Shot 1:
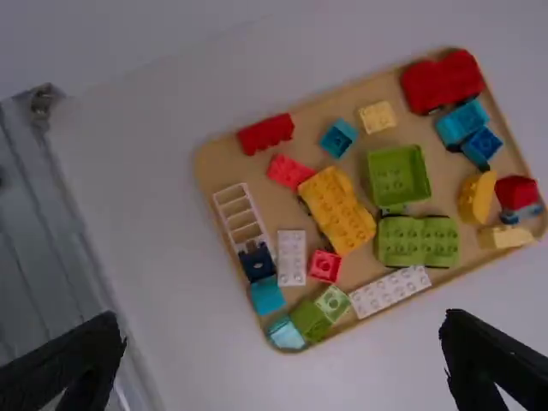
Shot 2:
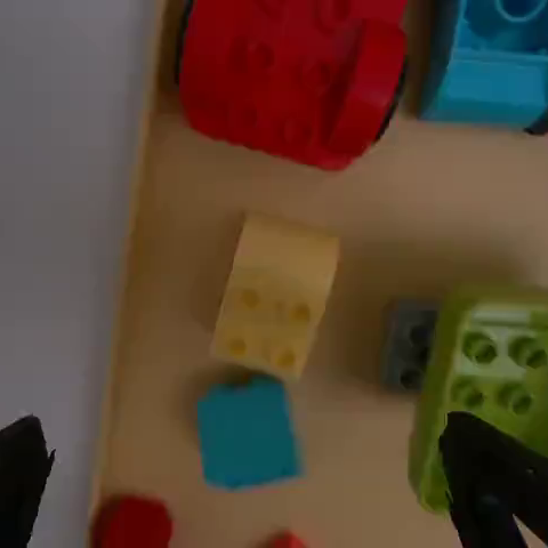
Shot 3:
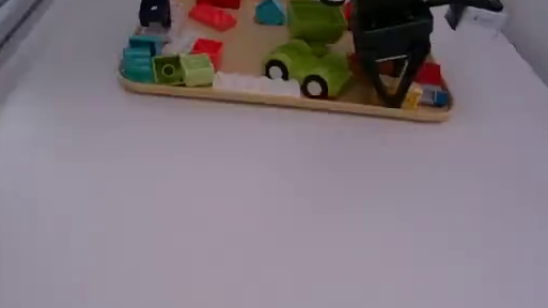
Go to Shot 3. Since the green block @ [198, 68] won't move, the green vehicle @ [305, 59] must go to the left in the image to meet it.
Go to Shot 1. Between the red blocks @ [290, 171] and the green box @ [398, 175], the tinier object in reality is the red blocks.
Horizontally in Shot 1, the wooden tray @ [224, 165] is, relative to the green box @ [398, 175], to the left.
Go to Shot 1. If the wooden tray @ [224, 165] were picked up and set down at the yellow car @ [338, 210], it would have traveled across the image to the right.
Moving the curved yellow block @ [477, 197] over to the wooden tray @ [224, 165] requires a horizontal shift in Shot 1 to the left.
